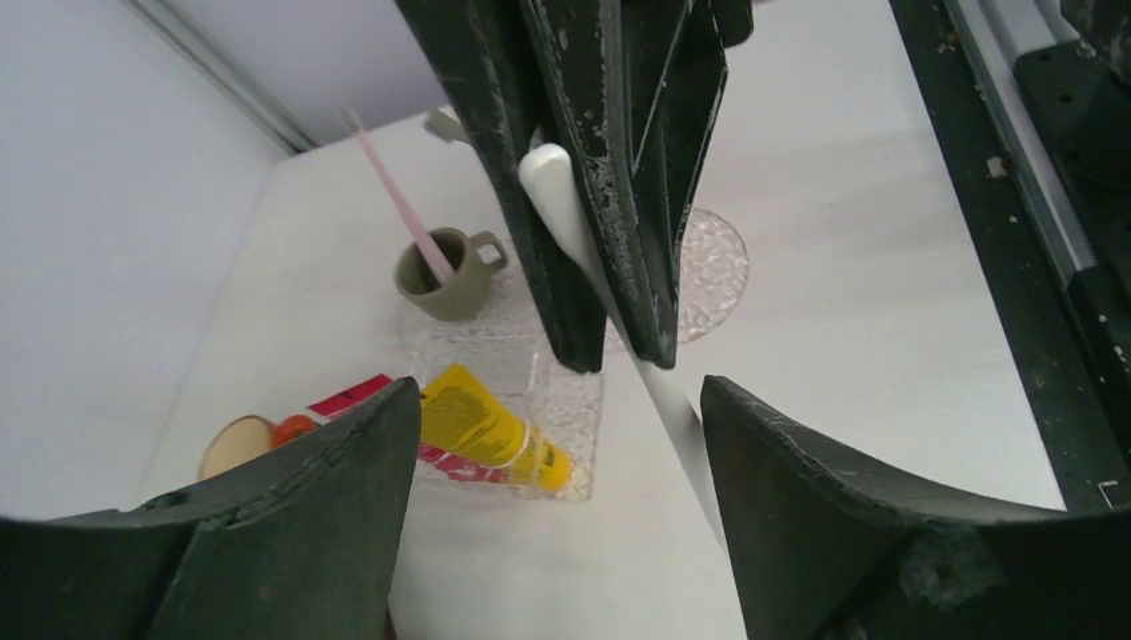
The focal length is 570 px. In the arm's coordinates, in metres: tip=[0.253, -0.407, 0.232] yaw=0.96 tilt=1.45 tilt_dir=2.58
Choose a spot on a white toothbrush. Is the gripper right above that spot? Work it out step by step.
White toothbrush: pixel (543, 167)
Going straight down, the gripper lands at: (721, 543)
Error right in the image ≈ 0.024 m, after correcting for the viewing angle (in raw pixels, the point is left of the landing spot)
Error up in the image ≈ 0.009 m
Image right, in the arm's axes = (cos(yaw), sin(yaw)) = (cos(0.96), sin(0.96)) = (0.574, 0.819)
Image up, in the arm's axes = (-sin(yaw), cos(yaw)) = (-0.819, 0.574)
Move = error right × image right + error up × image up = 0.024 × (0.574, 0.819) + 0.009 × (-0.819, 0.574) = (0.006, 0.025) m
New position = tip + move = (0.253, -0.407) + (0.006, 0.025) = (0.259, -0.382) m
Distance to move = √(0.006² + 0.025²) = 0.026 m
Lined up (within 0.02 m)? 0.026 ≥ 0.02, so no
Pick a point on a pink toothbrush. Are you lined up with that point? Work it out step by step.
Pink toothbrush: pixel (434, 256)
Going straight down, the gripper lands at: (721, 543)
Error right in the image ≈ -0.182 m
Error up in the image ≈ 0.218 m
Image right, in the arm's axes = (cos(yaw), sin(yaw)) = (cos(0.96), sin(0.96)) = (0.574, 0.819)
Image up, in the arm's axes = (-sin(yaw), cos(yaw)) = (-0.819, 0.574)
Move = error right × image right + error up × image up = -0.182 × (0.574, 0.819) + 0.218 × (-0.819, 0.574) = (-0.283, -0.024) m
New position = tip + move = (0.253, -0.407) + (-0.283, -0.024) = (-0.030, -0.431) m
Distance to move = √((-0.283)² + (-0.024)²) = 0.284 m
Lined up (within 0.02 m)? 0.284 ≥ 0.02, so no
